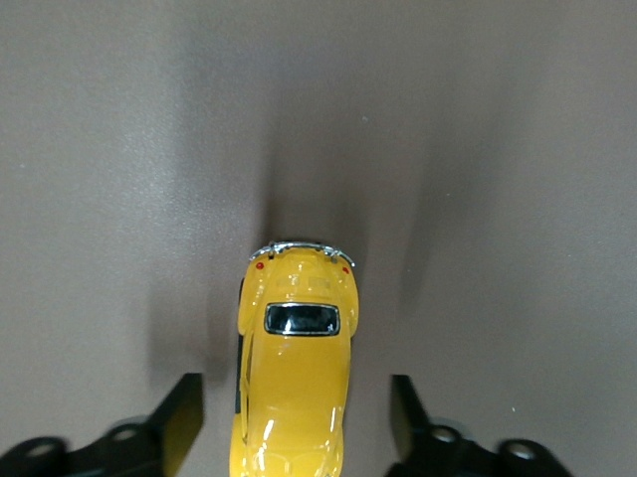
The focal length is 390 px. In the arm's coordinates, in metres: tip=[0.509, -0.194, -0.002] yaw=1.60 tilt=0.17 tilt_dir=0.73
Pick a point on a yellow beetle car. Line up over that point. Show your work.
Yellow beetle car: at (296, 369)
Where the gripper would land: (297, 388)
Offset right in the picture: about -0.001 m
Offset up in the picture: about 0.029 m
Picture right, in the arm's axes = (cos(yaw), sin(yaw)) = (cos(1.60), sin(1.60)) = (-0.029, 1.000)
Picture up, in the arm's axes = (-sin(yaw), cos(yaw)) = (-1.000, -0.029)
Move = offset right * picture right + offset up * picture up = -0.001 * (-0.029, 1.000) + 0.029 * (-1.000, -0.029) = (-0.029, -0.002) m
New position = tip + move = (0.509, -0.194) + (-0.029, -0.002) = (0.480, -0.196) m
Distance to move = sqrt((-0.029)^2 + (-0.002)^2) = 0.029 m
Already lined up (within 0.02 m)? 0.029 >= 0.02, so no
